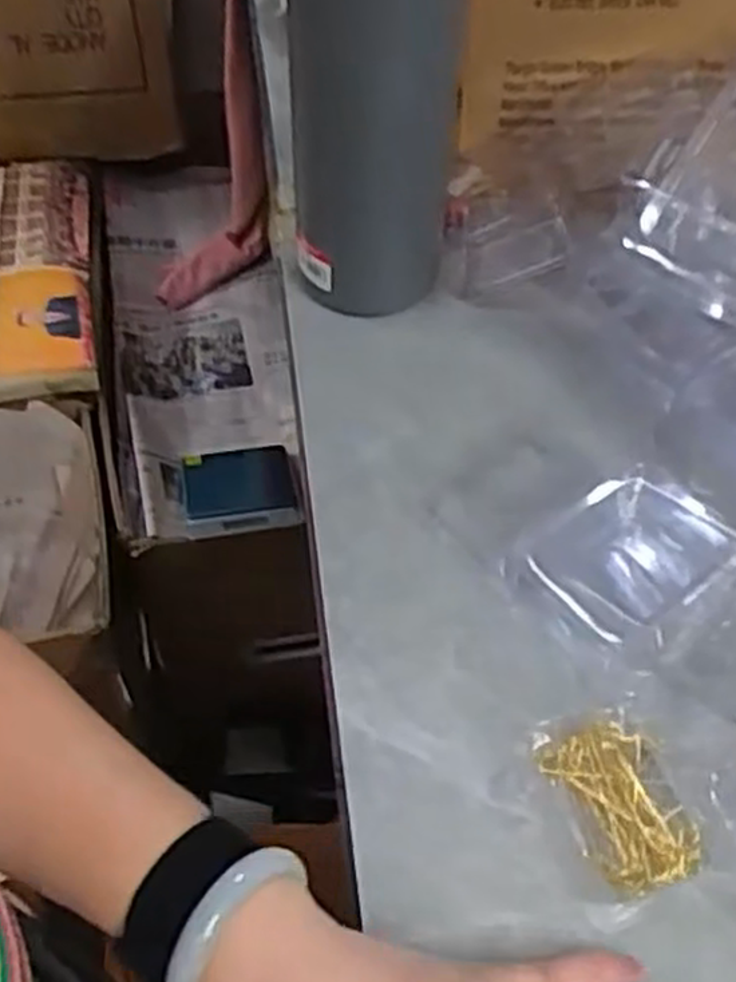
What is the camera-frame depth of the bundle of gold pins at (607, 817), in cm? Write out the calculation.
Edge pixels: (575, 722), (669, 886)
Actual span parallel to the image plane ≈ 7.5 cm
Apparent span = √((669 - 575)² + (886 - 722)²) = 189 px
Focal length ≈ 980 px
Depth = focal length × actual span / apparent span = 980 × 7.5 / 189 = 38.9 cm
